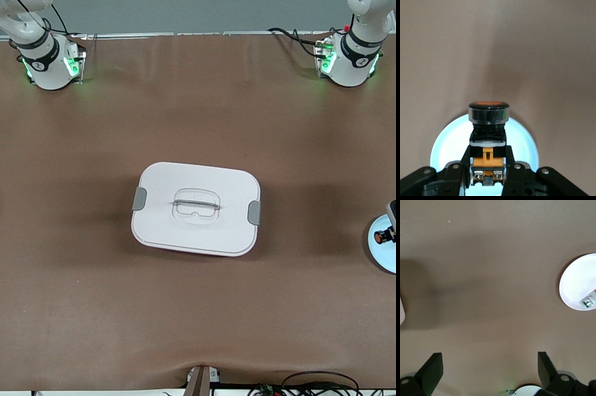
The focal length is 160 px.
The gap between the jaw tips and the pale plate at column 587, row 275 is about 45.0 centimeters.
